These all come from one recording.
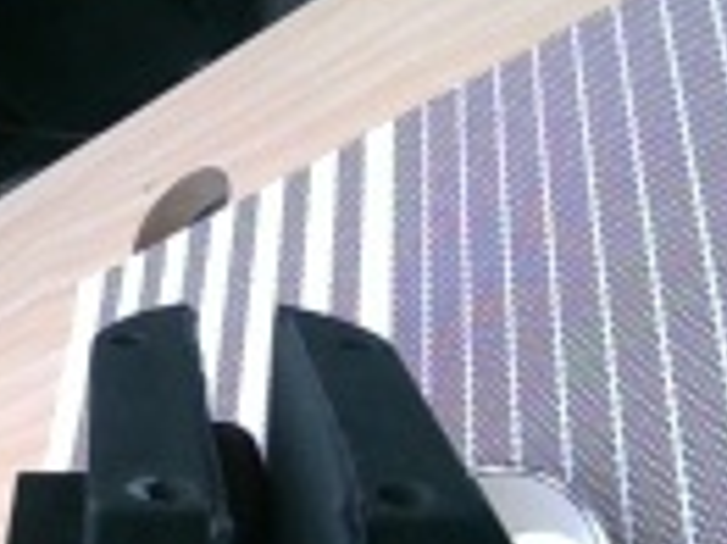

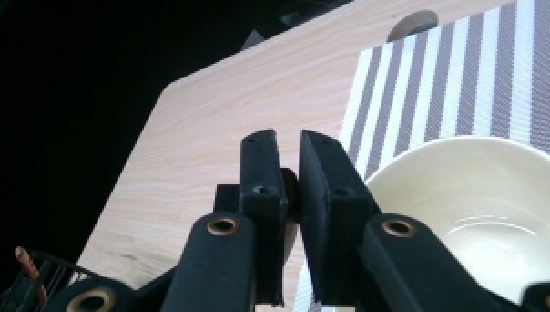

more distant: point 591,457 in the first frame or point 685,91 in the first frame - point 685,91 in the first frame
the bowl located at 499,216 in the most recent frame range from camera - 0.22 metres
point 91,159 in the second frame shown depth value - 1.25 metres
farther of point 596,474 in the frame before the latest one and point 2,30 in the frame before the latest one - point 2,30 in the frame before the latest one
